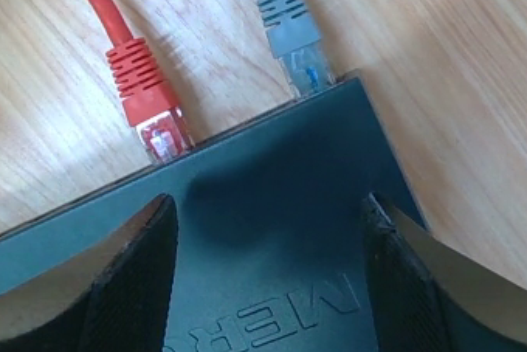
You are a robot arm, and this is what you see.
Prompt: Does the TCP fall short of the red plug at pixel <151, 104> after 2 in along its heading? Write 1 for yes and 0 for no.
Response: 0

Prompt: Is the gripper lined up with the red plug at pixel <151, 104> to within 2 in? Write 1 for yes and 0 for no.
Response: 1

